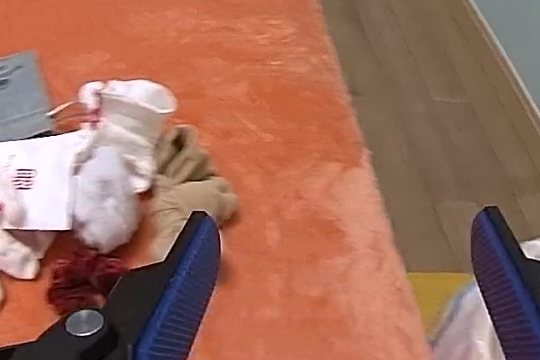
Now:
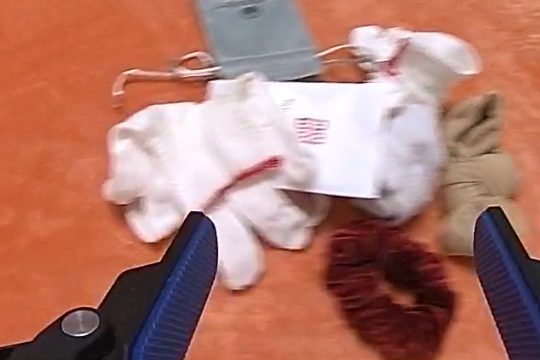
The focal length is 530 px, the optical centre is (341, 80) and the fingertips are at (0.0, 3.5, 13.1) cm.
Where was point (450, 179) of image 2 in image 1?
[155, 207]
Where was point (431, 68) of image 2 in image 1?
[133, 112]
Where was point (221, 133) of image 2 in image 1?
out of view
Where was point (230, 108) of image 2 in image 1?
out of view
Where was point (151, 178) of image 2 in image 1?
out of view
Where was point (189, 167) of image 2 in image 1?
out of view
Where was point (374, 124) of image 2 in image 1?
[67, 168]
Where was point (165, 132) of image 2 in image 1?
out of view
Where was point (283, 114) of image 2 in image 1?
[6, 167]
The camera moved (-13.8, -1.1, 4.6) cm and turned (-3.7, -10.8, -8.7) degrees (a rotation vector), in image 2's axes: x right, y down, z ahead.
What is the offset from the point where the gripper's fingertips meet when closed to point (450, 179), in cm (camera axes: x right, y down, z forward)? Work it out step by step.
Match in image 1: (155, 207)
Lens distortion: too large to triangulate
Depth by eye ≈ 31.8 cm
Right of the camera ≈ 6.8 cm
Down from the camera ≈ 6.1 cm
Offset = (right, down, depth) - fingertips = (6.8, 6.1, 31.8) - (0.0, 3.5, 13.1) = (6.8, 2.6, 18.7) cm
Is that point where the fingertips would close? no
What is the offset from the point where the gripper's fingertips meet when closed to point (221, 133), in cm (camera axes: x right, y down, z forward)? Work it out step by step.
Match in image 1: out of view, so can't triangulate
Depth by eye ≈ 27.7 cm
Right of the camera = (x - centre x) * depth / focal length = (221 - 341) * 27.7 / 530 = -6.3 cm
Down from the camera = (y - centre y) * depth / focal length = (133 - 80) * 27.7 / 530 = 2.8 cm
Offset = (right, down, depth) - fingertips = (-6.3, 2.8, 27.7) - (0.0, 3.5, 13.1) = (-6.3, -0.7, 14.6) cm
Is that point where the fingertips would close? no
